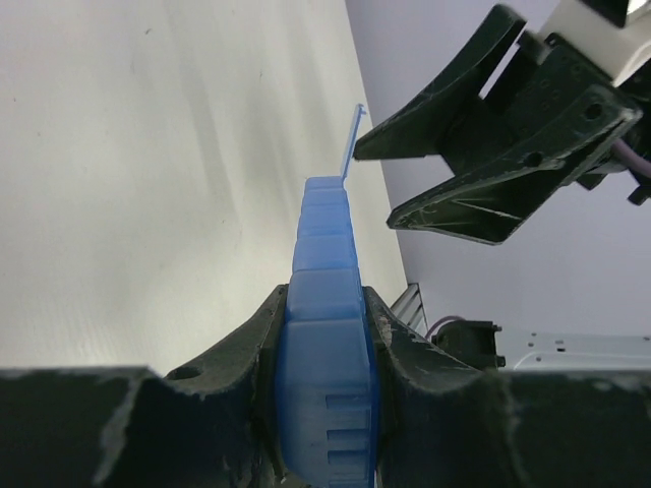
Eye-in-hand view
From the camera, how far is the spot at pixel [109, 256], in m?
0.209 metres or so.
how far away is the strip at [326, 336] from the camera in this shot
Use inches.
It's 3.9 inches away.
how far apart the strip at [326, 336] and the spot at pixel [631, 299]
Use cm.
Around 75.8 centimetres, point to point.
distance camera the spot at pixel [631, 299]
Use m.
It's about 0.660 metres away.
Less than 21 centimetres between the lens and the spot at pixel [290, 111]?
no
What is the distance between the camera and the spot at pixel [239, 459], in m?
About 0.064 metres from the camera.
